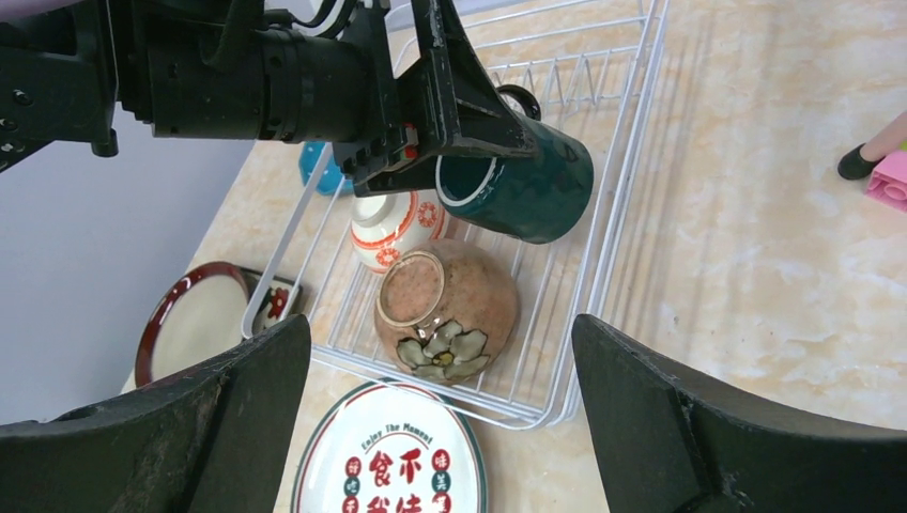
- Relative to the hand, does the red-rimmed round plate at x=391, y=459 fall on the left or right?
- Left
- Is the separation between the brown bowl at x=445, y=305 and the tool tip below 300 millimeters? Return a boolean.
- True
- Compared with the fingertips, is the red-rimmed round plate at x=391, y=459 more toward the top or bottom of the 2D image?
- Bottom
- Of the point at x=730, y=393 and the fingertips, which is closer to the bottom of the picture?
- The point at x=730, y=393
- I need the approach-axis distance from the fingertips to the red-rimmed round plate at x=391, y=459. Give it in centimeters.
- Roughly 5.0 centimeters
